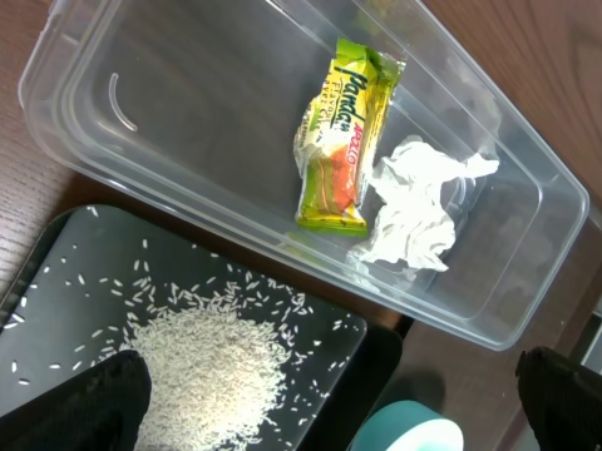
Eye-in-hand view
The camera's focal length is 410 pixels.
Before approaching the snack wrapper, how far must I move horizontally and vertically to be lined up (inches)? Use a full sentence. Depth aside, aligning with the snack wrapper needs a move of 0.2 inches right and 0.6 inches up.
